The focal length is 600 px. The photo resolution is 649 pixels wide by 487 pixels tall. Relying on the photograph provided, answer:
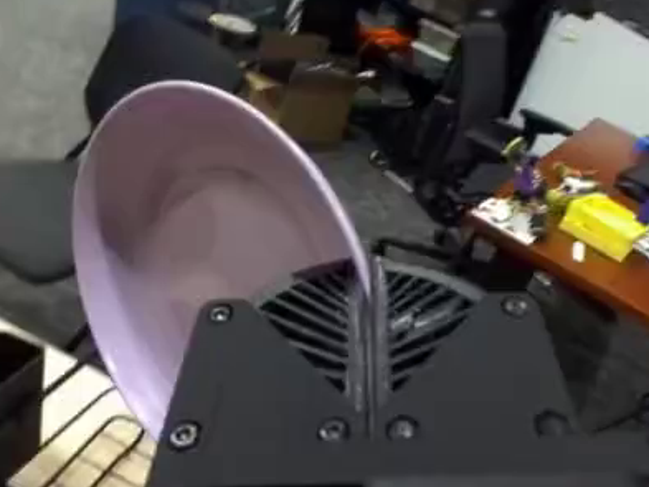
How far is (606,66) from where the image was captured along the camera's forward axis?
272.2 cm

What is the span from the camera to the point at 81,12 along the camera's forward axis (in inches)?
153.80

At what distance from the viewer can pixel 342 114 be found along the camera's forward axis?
125.11 inches

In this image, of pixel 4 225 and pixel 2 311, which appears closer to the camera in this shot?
pixel 4 225

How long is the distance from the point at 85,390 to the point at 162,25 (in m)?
1.192

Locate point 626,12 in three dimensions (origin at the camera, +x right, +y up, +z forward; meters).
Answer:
(1.557, 1.193, 2.968)

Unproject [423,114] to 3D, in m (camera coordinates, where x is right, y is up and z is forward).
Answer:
(0.551, 0.717, 3.295)

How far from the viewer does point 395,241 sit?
2501 millimetres

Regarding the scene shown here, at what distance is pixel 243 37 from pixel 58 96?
917mm

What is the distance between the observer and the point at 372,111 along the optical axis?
345.5 centimetres

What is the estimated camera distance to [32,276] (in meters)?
1.344

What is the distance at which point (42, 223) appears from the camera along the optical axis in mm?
1454

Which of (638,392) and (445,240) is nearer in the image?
(638,392)

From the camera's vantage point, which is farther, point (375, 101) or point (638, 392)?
point (375, 101)

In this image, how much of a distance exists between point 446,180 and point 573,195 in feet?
2.294

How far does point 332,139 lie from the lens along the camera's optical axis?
325.0 centimetres

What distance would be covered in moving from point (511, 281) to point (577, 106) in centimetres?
172.5

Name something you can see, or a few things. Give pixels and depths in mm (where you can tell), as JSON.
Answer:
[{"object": "plate", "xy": [215, 231]}, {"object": "rack", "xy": [91, 420], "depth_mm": 564}]
